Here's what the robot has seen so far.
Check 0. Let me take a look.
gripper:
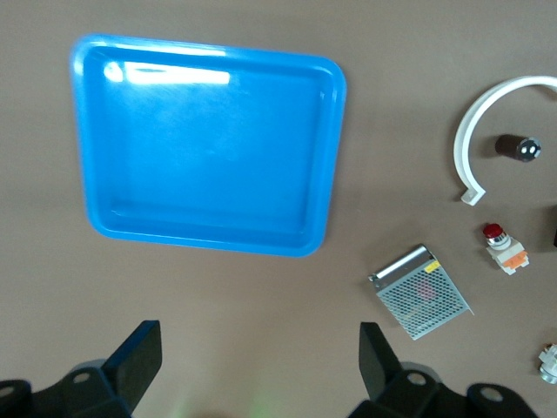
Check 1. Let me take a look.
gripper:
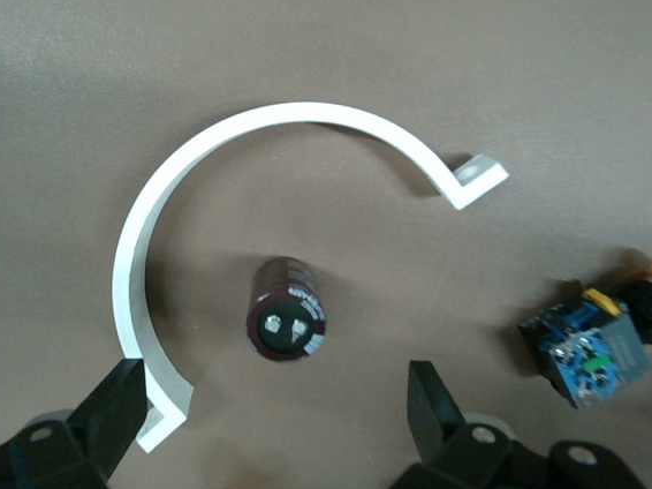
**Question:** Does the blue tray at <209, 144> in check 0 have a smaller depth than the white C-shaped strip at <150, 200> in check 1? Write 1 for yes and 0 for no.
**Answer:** 0

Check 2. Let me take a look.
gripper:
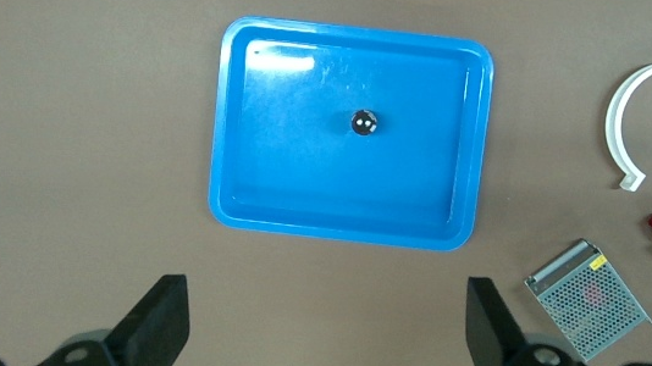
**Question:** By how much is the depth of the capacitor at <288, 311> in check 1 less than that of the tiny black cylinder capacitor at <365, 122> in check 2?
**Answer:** 396 mm.

